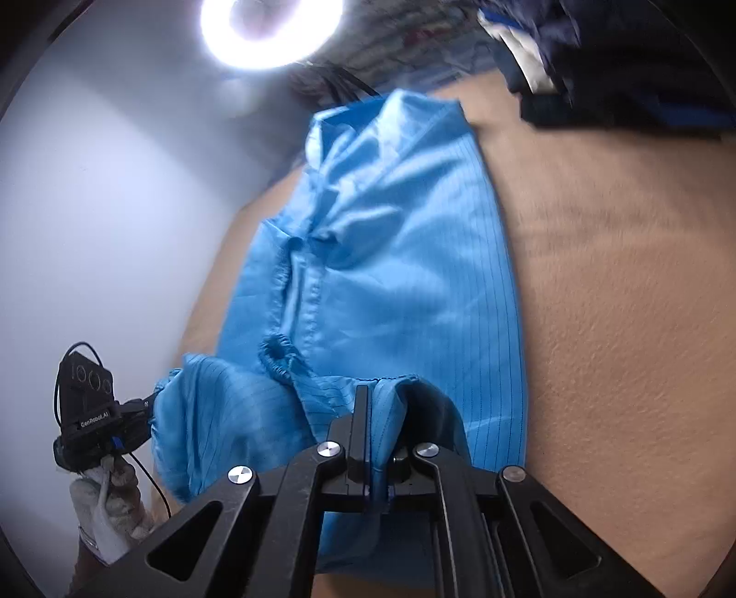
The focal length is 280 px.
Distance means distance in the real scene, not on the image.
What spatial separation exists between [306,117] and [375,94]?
0.627 m

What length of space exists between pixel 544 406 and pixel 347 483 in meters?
0.126

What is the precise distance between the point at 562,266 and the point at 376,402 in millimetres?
162

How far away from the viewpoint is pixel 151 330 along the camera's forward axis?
436 millimetres

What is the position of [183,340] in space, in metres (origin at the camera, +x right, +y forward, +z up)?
(-0.375, 0.489, -0.048)

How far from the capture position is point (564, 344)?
0.143 metres

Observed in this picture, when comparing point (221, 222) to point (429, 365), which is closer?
point (429, 365)

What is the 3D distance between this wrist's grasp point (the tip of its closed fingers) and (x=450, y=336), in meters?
0.071

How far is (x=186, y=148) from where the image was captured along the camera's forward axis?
0.525m

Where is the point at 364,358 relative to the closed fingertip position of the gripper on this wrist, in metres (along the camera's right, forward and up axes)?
(-0.003, 0.077, 0.006)

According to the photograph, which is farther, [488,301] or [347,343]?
[347,343]

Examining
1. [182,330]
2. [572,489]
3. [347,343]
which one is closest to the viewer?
[572,489]

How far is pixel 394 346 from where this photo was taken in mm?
196

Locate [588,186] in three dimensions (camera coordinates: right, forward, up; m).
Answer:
(0.187, 0.167, 0.110)

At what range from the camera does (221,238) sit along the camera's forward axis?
1.976 ft

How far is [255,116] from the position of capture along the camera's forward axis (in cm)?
72.2

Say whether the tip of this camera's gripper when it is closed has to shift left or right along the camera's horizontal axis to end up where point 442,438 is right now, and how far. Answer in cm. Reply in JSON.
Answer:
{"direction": "right", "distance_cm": 2.8}

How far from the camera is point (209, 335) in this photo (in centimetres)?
42.8

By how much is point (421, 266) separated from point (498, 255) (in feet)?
0.195

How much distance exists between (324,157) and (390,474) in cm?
41.8

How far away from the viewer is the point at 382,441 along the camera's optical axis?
0.087 metres

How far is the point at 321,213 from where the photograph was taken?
1.058 feet

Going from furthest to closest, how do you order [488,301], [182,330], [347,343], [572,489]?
1. [182,330]
2. [347,343]
3. [488,301]
4. [572,489]

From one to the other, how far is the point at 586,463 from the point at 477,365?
91mm

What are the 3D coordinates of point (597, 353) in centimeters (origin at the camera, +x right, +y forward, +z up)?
(13.6, 12.6, -2.2)

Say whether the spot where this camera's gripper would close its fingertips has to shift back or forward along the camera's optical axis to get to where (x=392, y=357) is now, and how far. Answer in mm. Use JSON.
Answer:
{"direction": "forward", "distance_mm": 64}
